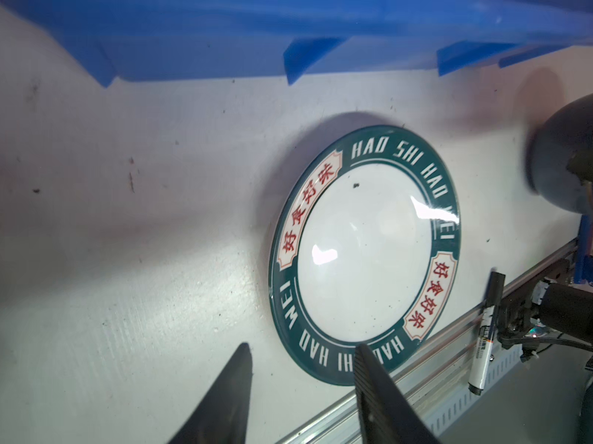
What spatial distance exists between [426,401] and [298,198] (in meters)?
0.288

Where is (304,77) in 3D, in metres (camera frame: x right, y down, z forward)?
(0.006, -0.097, 0.176)

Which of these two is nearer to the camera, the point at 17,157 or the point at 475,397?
the point at 17,157

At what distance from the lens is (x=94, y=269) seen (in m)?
0.141

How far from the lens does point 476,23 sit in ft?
0.343

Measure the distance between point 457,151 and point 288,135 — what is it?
19.7 centimetres

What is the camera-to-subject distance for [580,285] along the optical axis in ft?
1.458

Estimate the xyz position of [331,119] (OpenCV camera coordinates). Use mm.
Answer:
(28, -74, 191)

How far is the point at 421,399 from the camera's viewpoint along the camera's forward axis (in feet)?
0.948

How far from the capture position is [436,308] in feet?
0.806

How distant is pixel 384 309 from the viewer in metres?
0.235

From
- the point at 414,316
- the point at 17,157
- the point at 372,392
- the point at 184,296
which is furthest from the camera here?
the point at 414,316

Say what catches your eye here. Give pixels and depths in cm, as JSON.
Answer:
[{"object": "dark blue bowl", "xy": [558, 157], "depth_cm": 28.4}]

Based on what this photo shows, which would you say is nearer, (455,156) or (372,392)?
(372,392)

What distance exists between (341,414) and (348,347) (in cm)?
7.0

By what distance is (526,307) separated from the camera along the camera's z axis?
1.149ft

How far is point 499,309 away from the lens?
319 millimetres

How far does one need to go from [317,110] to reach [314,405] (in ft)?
0.767
